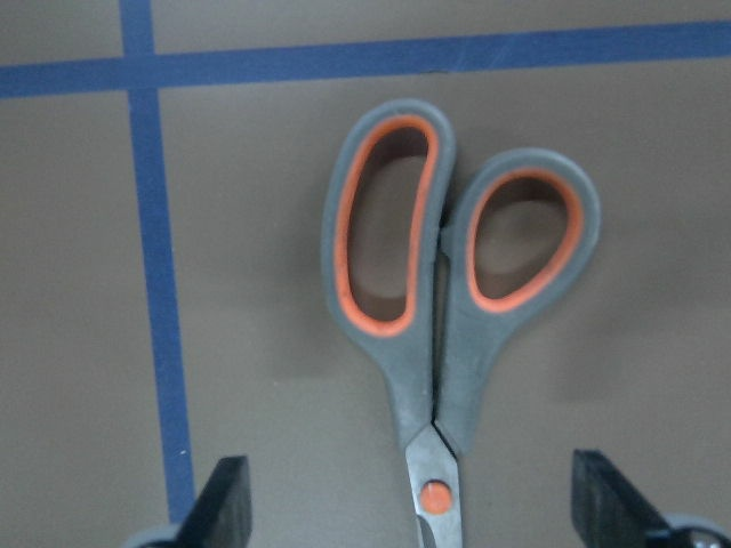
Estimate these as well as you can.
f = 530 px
The point at (530, 477) sits 17.4 centimeters from the camera.
The point at (393, 514) sits 18.1 centimeters from the camera.
The point at (420, 441) sits 17.1 centimeters from the camera.
The point at (434, 97) sits 16.0 centimeters from the camera.
The point at (580, 498) sits 14.1 centimeters from the camera.
The point at (539, 249) sits 16.4 centimeters from the camera.
From where the picture was taken, the point at (318, 35) is about 16.0 centimeters away.
